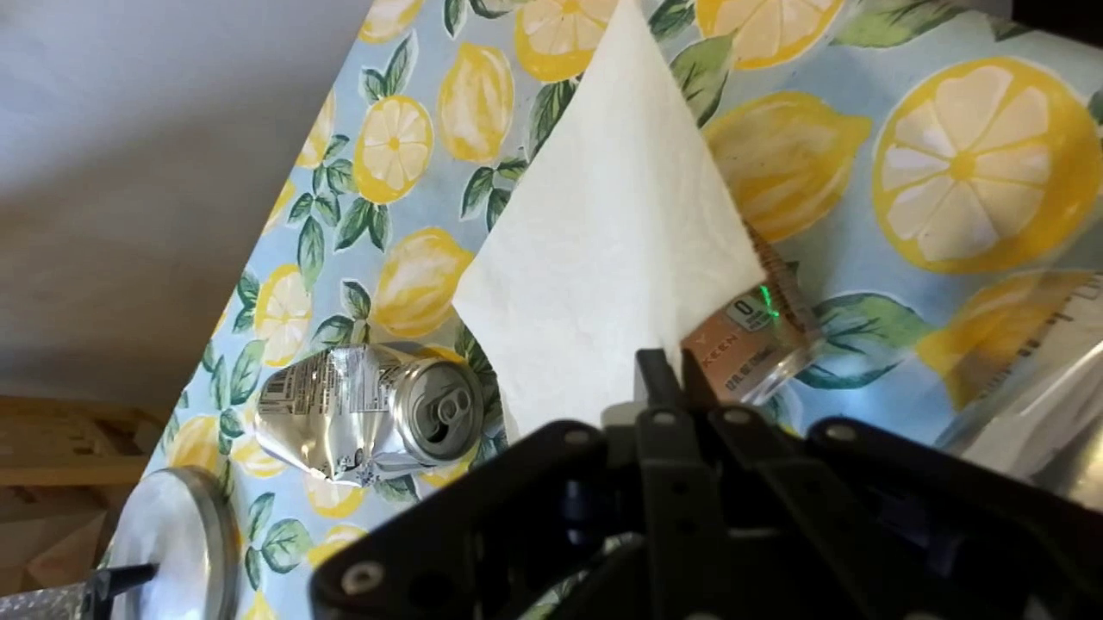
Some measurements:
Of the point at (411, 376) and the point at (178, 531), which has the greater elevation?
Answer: point at (411, 376)
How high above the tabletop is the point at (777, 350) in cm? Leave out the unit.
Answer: 5.5
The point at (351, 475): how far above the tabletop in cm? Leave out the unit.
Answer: 2.7
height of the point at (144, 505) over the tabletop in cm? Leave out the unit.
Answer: 2.7
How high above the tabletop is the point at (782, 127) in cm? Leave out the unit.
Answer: 0.0
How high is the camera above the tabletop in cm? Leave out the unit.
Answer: 27.5
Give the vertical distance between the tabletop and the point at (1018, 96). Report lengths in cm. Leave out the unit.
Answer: 0.0
